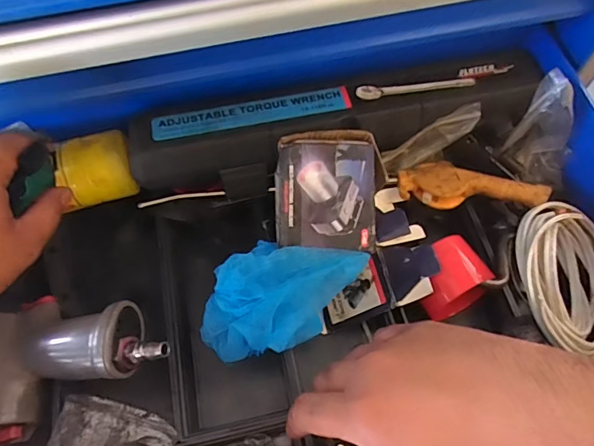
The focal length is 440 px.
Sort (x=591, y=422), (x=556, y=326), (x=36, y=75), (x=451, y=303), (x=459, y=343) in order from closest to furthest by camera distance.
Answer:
(x=591, y=422) → (x=459, y=343) → (x=556, y=326) → (x=451, y=303) → (x=36, y=75)

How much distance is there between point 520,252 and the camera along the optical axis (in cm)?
33.9

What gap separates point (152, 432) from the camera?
1.124 ft

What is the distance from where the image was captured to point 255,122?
0.39 metres

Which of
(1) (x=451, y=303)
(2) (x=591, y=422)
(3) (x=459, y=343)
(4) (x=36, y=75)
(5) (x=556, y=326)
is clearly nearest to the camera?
(2) (x=591, y=422)

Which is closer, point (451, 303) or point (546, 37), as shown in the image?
point (451, 303)

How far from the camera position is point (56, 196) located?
1.013 feet

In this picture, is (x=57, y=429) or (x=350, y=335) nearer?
(x=57, y=429)

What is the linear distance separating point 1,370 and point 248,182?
0.25 m

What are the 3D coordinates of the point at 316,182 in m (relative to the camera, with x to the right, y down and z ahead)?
(0.015, -0.031, 0.333)

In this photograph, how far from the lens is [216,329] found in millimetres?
334

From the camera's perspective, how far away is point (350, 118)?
1.274 ft

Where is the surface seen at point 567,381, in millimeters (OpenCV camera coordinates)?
(115, 67, 190)

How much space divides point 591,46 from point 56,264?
511mm

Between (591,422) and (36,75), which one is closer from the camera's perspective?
(591,422)

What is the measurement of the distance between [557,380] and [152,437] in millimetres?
287

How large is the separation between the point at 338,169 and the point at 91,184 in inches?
8.66

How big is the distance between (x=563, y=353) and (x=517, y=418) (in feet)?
0.13

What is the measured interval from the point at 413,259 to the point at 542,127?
0.17m

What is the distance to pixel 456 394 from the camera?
0.654 feet

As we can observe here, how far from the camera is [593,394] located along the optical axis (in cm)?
18.5

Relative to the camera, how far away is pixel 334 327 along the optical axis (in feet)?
1.34

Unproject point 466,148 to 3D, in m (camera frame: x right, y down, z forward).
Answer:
(0.161, -0.071, 0.420)
